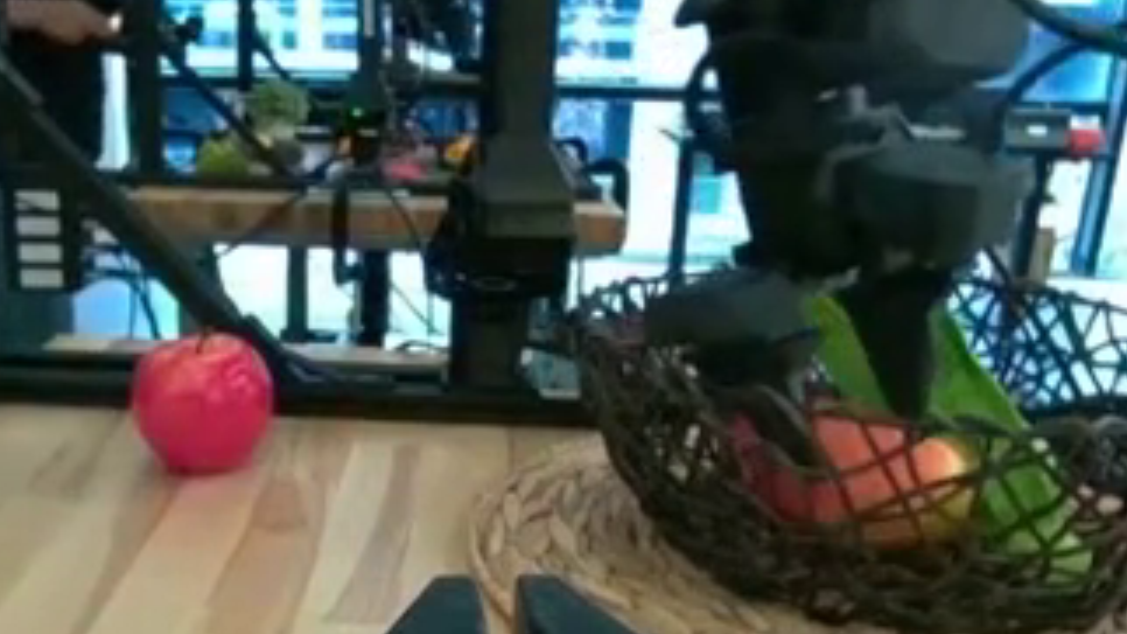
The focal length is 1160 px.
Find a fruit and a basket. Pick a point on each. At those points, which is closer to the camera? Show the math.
Fruit: at (197, 380), depth ≈ 63.0 cm
Basket: at (999, 551), depth ≈ 42.2 cm
Compare the depths: 42.2 < 63.0
Closer to the camera: basket
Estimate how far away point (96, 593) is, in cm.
50.9
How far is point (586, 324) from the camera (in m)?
0.509
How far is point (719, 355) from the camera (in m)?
0.435
